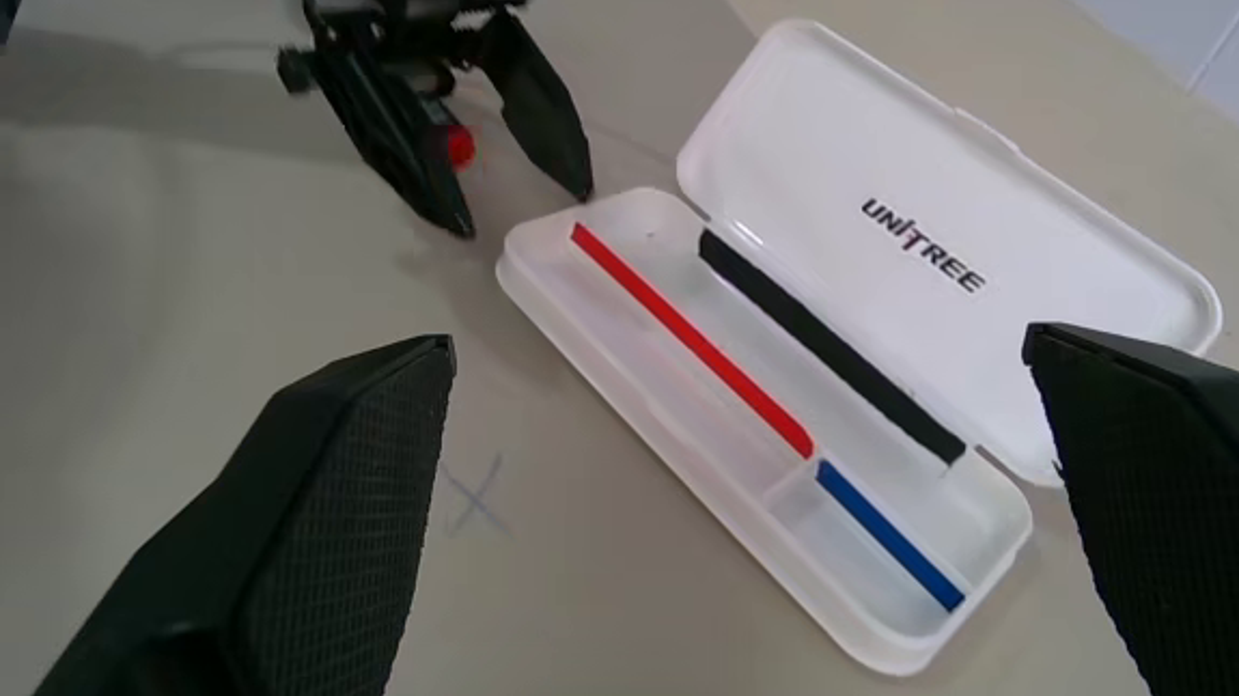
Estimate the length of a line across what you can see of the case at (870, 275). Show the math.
True size ≈ 14.9 cm
Opposite edges: (687, 485), (995, 133)
Size in pixels = √((995 - 687)² + (485 - 133)²) = 468 px
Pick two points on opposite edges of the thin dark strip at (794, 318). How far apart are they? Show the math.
True size ≈ 12.1 cm
Opposite edges: (701, 239), (957, 457)
Size in pixels = √((957 - 701)² + (457 - 239)²) = 336 px
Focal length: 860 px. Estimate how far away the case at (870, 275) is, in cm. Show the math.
Depth = focal length · true size / size in pixels = 860 · 14.9 / 468 = 27.4 cm
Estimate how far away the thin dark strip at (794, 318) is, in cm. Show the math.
Depth = focal length · true size / size in pixels = 860 · 12.1 / 336 = 31.0 cm
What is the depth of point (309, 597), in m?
0.063
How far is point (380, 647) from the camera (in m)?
0.077
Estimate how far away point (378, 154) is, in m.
0.294
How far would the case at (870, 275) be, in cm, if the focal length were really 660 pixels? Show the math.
Depth = focal length · true size / size in pixels = 660 · 14.9 / 468 = 21.0 cm
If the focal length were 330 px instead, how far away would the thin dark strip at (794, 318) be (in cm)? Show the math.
Depth = focal length · true size / size in pixels = 330 · 12.1 / 336 = 11.9 cm
